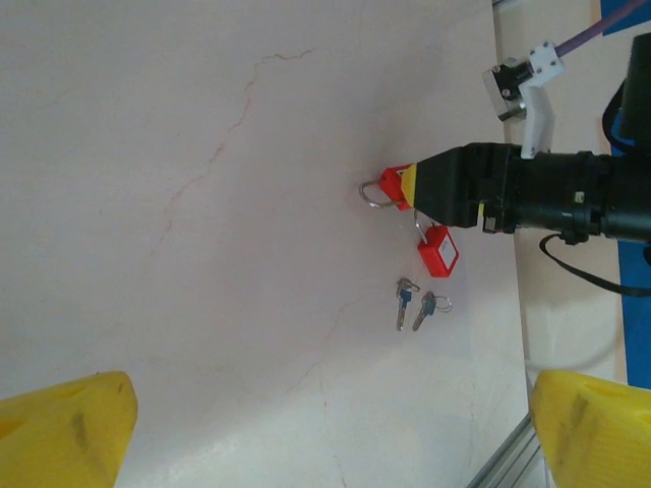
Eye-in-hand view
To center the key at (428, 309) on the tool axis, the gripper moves 0.109 m right and 0.184 m down.
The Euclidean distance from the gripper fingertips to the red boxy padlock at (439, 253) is 0.354 m.
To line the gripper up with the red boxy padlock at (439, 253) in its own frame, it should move 0.117 m right and 0.122 m down.
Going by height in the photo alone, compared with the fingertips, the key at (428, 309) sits higher.
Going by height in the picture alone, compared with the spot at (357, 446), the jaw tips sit higher.
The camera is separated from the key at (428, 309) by 0.439 m.
